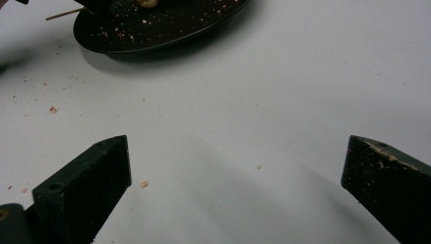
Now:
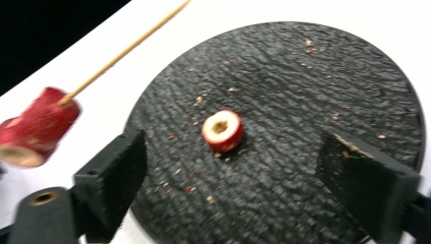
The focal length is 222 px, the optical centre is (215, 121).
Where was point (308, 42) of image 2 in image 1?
out of view
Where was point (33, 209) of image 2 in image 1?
on the gripper
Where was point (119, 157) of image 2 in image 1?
on the gripper
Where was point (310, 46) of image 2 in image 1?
out of view
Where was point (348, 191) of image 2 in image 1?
on the gripper
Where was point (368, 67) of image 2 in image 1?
out of view
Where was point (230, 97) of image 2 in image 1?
out of view
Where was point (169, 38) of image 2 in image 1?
out of view
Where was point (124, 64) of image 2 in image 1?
out of view
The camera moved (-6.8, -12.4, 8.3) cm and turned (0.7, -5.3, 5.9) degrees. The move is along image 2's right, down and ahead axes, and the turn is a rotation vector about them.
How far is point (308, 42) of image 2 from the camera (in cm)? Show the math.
Match in image 1: out of view, so can't triangulate
Depth ~ 18.5 cm
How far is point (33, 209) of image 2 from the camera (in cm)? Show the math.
Match in image 1: it moves with the camera, so can't triangulate
Depth ~ 5.3 cm
